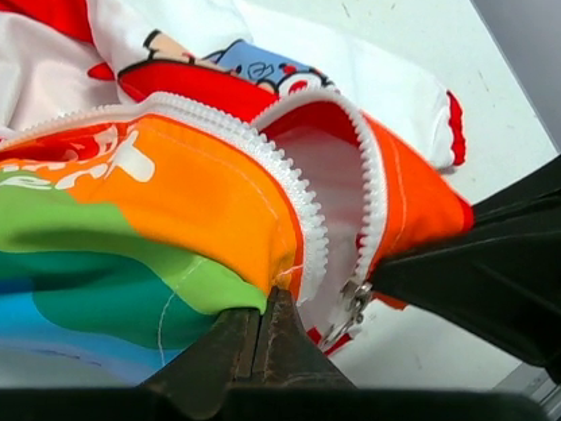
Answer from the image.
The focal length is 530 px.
The estimated depth of the surface at x=46, y=114 from the camera is 35.3 centimetres.
Measured from the camera, the surface at x=66, y=45 is 36.6 centimetres away.
From where the picture was taken, the surface at x=55, y=397 is about 3.4 centimetres away.
Straight-line distance, the surface at x=55, y=397 to the surface at x=8, y=205: 12.9 centimetres.
The distance between the lens and the surface at x=385, y=154 is 17.2 centimetres.
The range from the camera to the surface at x=397, y=95 is 49.2 centimetres.
